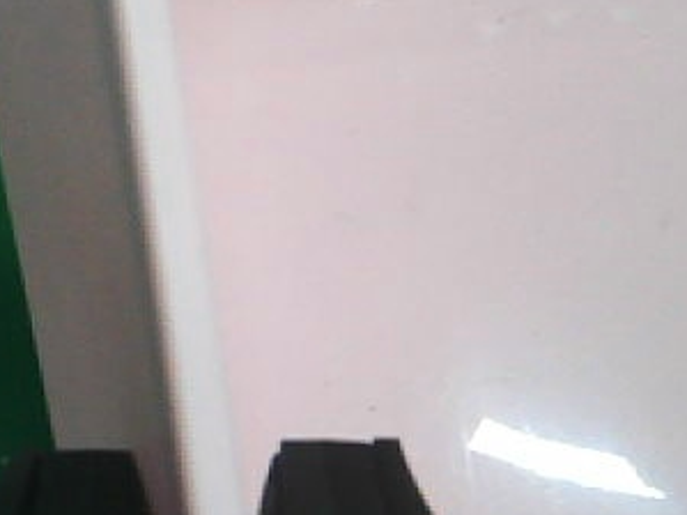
Camera-to-point (596,139) range (cm)? Reply in plain English.
From where the picture was taken, point (596,139) is about 23.4 cm away.
Quick one: depth of point (449,306) (cm)? Reply in plain English.
In this image, the depth of point (449,306) is roughly 22.1 cm.
Is it point (164,120) or point (623,116) that's farther from the camera? Reply in plain English.
Of point (164,120) and point (623,116), the more distant from the viewpoint is point (623,116).
What's the depth of the shallow pale-pink plastic bin near (534,148) in this frame (cm)? Reply in plain English.
In camera coordinates, the shallow pale-pink plastic bin near (534,148) has a depth of 23.0 cm.
How far off is the shallow pale-pink plastic bin near (534,148) from point (320,90) (cm)? Reply in plain English.
Taking depth into account, point (320,90) and the shallow pale-pink plastic bin near (534,148) are 4.4 cm apart.
